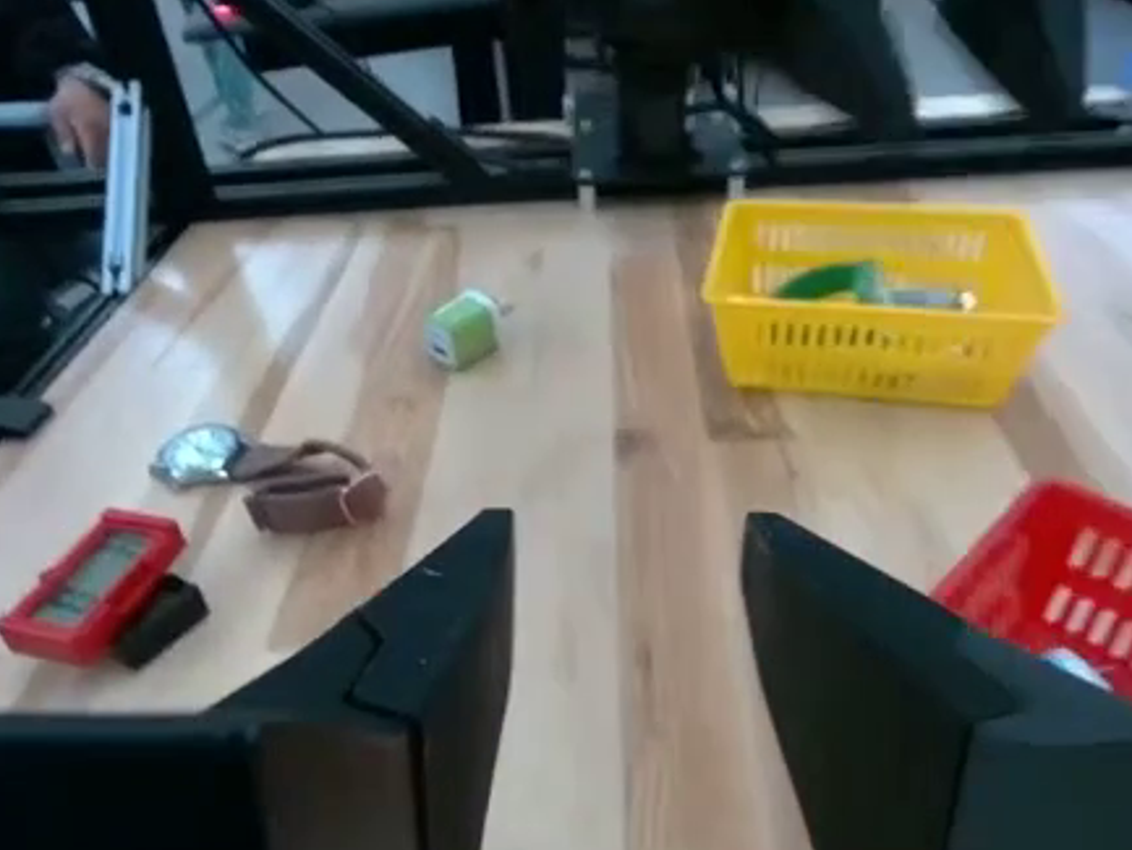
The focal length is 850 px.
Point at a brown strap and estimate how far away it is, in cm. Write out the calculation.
Pixel: (307, 498)
Endpoints: (247, 495), (379, 477)
Size in pixels = √((379 - 247)² + (495 - 477)²) = 133 px
Actual size ≈ 5.6 cm
Depth = focal length × actual size / size in pixels = 850 × 5.6 / 133 = 35.8 cm
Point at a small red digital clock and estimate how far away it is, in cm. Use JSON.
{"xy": [64, 623], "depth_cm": 30.1}
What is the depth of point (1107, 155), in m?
0.603
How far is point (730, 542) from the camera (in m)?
0.343
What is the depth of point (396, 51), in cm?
105.7
